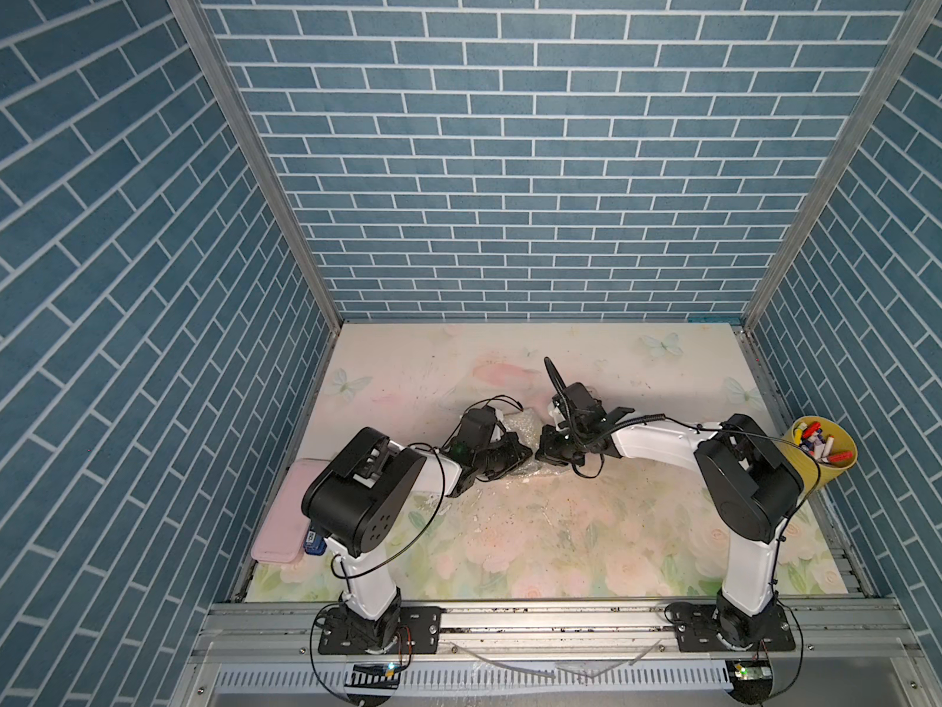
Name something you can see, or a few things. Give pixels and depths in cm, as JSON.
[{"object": "aluminium front rail", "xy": [229, 630], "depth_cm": 76.1}]
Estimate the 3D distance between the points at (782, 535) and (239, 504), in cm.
94.0
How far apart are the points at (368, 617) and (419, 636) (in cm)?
16.2
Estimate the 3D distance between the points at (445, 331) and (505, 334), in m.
0.17
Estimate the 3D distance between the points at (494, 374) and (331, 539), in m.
0.64
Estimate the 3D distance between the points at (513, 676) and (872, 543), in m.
0.72
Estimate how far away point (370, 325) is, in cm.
125.1
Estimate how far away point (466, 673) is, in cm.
71.6
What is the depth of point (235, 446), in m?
0.84
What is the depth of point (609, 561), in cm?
83.0
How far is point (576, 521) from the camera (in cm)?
87.8
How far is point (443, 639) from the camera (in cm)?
74.7
